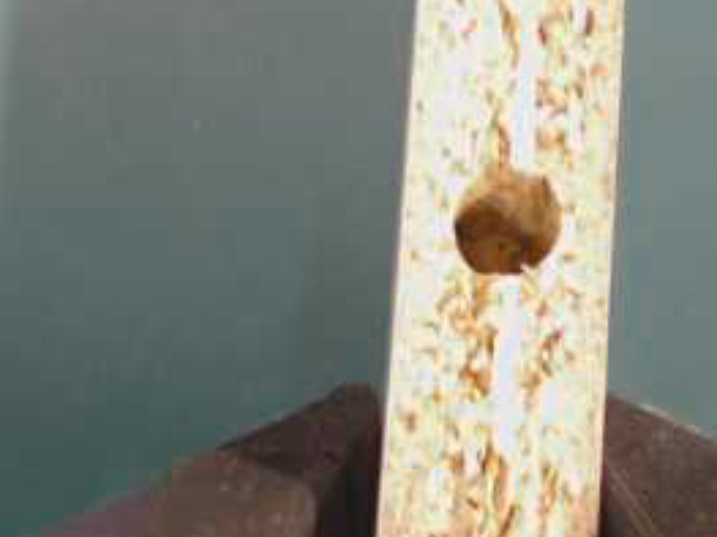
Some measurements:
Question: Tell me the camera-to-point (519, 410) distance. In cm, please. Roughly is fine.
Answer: 12

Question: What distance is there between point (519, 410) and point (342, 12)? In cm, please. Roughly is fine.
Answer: 7

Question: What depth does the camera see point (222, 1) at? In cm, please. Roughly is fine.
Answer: 18

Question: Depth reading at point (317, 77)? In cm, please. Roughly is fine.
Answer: 18

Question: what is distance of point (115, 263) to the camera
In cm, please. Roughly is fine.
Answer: 17

